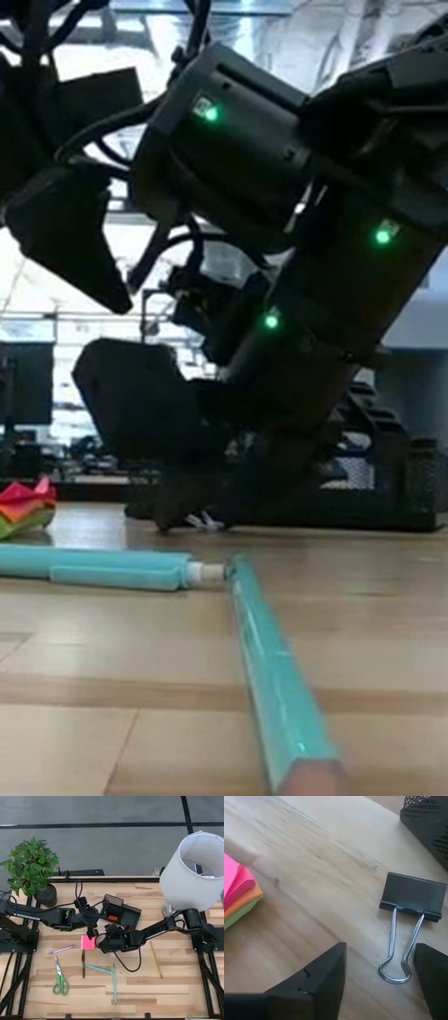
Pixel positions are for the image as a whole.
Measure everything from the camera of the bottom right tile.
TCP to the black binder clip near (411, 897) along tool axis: 17 millimeters.
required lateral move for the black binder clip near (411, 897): Right.
